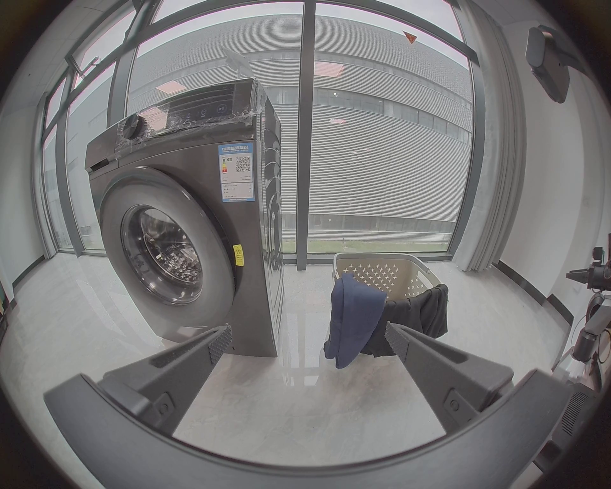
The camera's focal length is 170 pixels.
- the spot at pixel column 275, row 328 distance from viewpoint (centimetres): 51
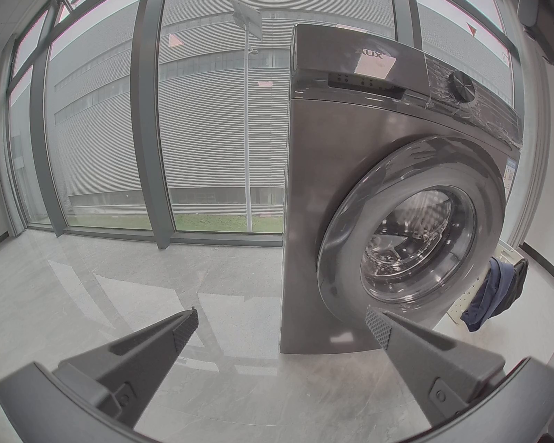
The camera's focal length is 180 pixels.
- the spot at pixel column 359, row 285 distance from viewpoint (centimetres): 35
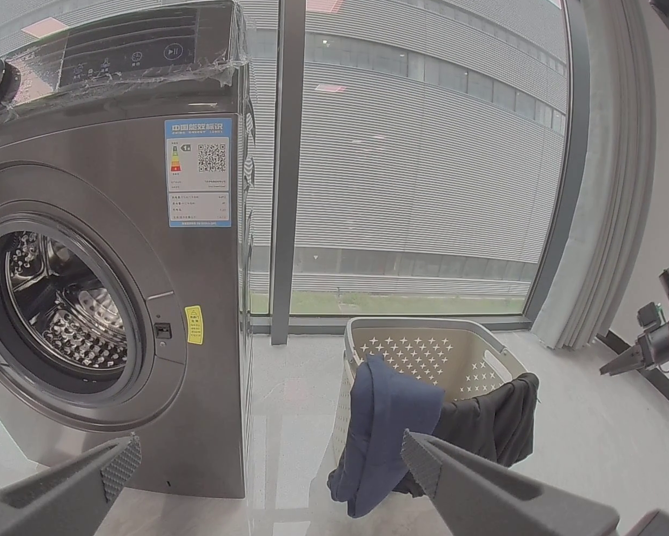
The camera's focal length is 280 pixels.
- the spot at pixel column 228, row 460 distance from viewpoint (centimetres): 41
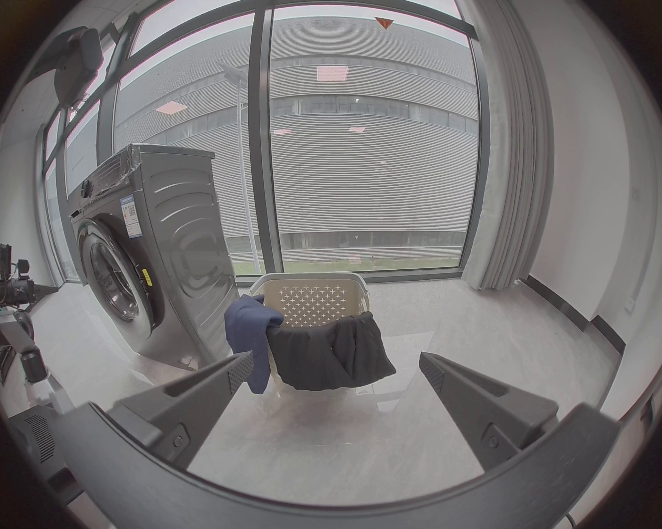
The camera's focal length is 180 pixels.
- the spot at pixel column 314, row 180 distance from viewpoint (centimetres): 102
